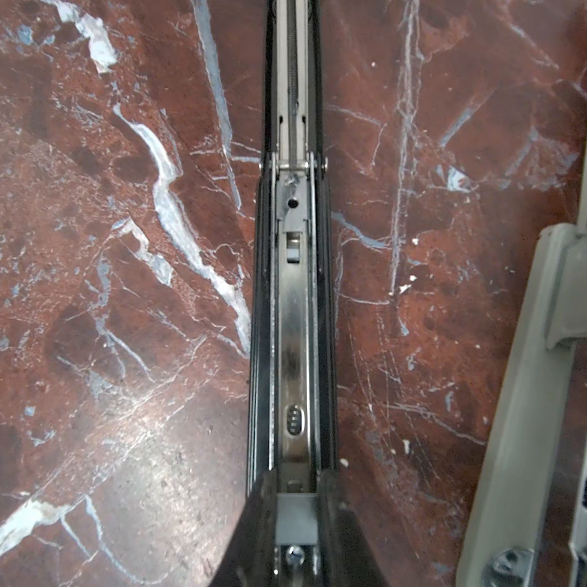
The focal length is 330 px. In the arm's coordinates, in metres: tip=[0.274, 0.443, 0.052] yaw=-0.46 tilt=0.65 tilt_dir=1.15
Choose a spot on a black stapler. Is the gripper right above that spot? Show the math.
Black stapler: at (293, 330)
Spot straight below the gripper: (290, 472)
Error right in the picture ≈ 0.001 m
Error up in the picture ≈ 0.042 m
Picture right, in the arm's axes = (cos(yaw), sin(yaw)) = (cos(-0.46), sin(-0.46)) = (0.896, -0.444)
Picture up, in the arm's axes = (-sin(yaw), cos(yaw)) = (0.444, 0.896)
Move = error right × picture right + error up × picture up = 0.001 × (0.896, -0.444) + 0.042 × (0.444, 0.896) = (0.020, 0.037) m
Target = tip + move = (0.274, 0.443) + (0.020, 0.037) = (0.294, 0.480) m
Length of the move = √(0.020² + 0.037²) = 0.042 m
Lined up (within 0.02 m)? 0.042 ≥ 0.02, so no
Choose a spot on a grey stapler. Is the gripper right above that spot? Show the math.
Grey stapler: at (557, 356)
Spot straight below the gripper: (290, 472)
Error right in the picture ≈ 0.103 m
Error up in the picture ≈ 0.034 m
Picture right, in the arm's axes = (cos(yaw), sin(yaw)) = (cos(-0.46), sin(-0.46)) = (0.896, -0.444)
Picture up, in the arm's axes = (-sin(yaw), cos(yaw)) = (0.444, 0.896)
Move = error right × picture right + error up × picture up = 0.103 × (0.896, -0.444) + 0.034 × (0.444, 0.896) = (0.107, -0.015) m
Target = tip + move = (0.274, 0.443) + (0.107, -0.015) = (0.381, 0.428) m
Length of the move = √(0.107² + (-0.015)²) = 0.108 m
Lined up (within 0.02 m)? 0.108 ≥ 0.02, so no
